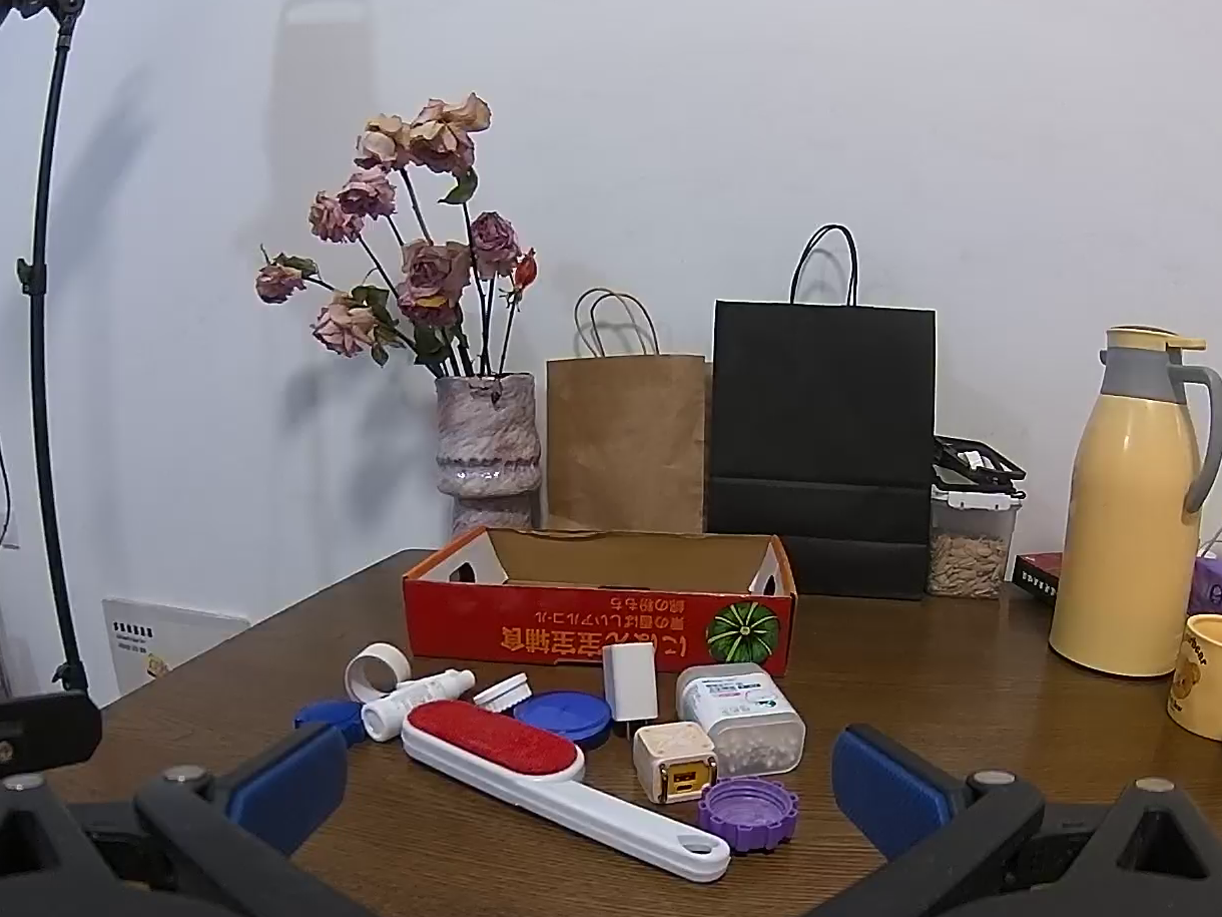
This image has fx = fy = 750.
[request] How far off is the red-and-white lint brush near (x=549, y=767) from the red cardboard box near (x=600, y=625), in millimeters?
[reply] I'd say 209 millimeters.
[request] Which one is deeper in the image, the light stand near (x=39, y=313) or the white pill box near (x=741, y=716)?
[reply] The light stand is deeper.
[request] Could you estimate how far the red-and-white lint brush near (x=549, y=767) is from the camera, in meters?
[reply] Roughly 0.408 meters.
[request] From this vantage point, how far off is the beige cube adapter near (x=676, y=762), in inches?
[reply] 16.1 inches.
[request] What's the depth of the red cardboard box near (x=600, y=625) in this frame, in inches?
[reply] About 23.8 inches.
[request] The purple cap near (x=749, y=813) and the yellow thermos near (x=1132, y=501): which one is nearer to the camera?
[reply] Should be the purple cap.
